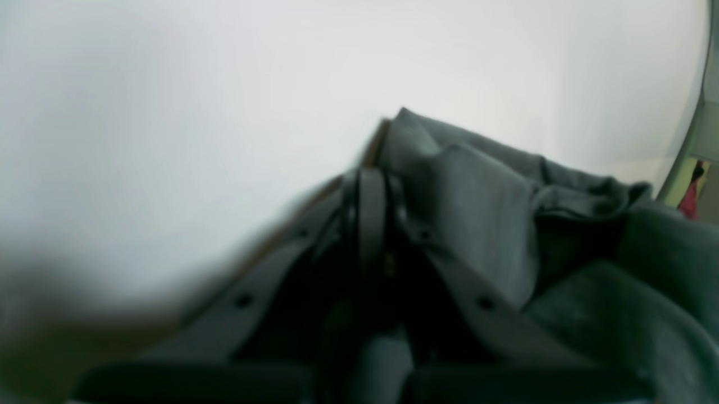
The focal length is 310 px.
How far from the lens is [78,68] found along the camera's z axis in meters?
0.065

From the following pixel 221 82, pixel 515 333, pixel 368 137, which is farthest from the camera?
pixel 368 137

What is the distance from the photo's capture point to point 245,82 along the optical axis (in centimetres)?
8.4

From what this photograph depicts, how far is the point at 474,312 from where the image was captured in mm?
61

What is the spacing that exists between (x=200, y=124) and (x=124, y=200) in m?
0.028

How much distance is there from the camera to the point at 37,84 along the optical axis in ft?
0.206

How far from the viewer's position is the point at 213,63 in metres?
0.079

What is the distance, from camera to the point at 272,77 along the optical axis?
0.088 m

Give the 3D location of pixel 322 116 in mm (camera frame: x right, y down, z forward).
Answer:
(-14, -29, 100)

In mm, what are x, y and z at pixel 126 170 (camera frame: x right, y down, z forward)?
(-61, -9, 77)

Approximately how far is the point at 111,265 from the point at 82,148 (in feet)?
0.106

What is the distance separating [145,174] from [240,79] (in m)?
0.036

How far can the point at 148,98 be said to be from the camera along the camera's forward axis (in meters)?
0.074

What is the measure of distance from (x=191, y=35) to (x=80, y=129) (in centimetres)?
3.4

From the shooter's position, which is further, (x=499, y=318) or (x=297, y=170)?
(x=297, y=170)

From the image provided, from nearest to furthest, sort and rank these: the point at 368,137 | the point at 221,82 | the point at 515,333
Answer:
the point at 515,333 < the point at 221,82 < the point at 368,137

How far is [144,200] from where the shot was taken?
8.1 cm

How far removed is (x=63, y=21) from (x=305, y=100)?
0.056 m

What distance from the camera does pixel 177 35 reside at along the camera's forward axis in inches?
2.87

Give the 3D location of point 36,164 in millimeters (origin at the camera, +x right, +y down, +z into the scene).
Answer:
(-74, -9, 67)

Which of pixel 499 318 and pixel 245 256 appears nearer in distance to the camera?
pixel 499 318

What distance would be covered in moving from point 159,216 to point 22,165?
0.095 feet
